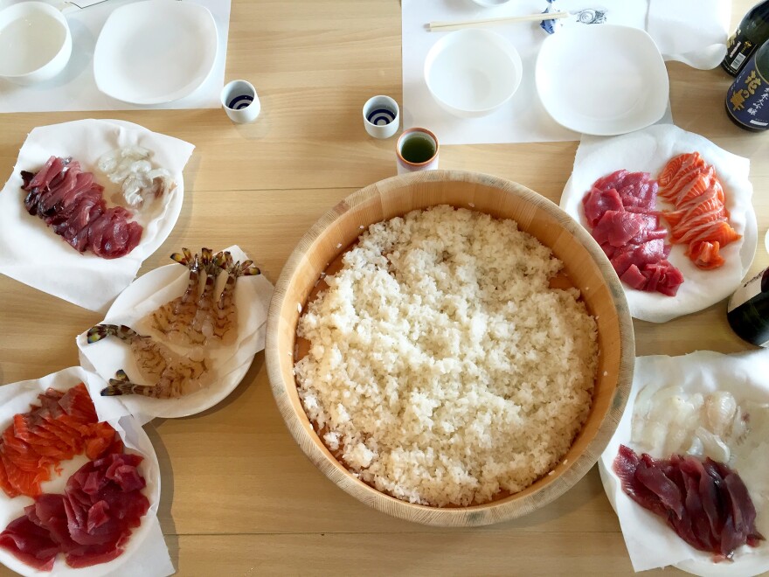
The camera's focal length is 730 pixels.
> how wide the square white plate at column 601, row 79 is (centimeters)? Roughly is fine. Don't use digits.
twenty-one centimetres
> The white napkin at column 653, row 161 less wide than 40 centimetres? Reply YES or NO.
YES
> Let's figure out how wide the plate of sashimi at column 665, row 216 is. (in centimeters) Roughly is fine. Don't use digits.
twenty-nine centimetres
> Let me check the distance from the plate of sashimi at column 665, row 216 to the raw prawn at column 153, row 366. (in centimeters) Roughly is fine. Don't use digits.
seventy-five centimetres
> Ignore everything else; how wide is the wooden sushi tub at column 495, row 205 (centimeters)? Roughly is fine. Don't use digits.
forty-five centimetres
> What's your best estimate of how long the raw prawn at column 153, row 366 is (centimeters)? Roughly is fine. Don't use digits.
seventeen centimetres
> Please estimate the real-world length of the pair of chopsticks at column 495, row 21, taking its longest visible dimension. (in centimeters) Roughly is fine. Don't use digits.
twenty-three centimetres
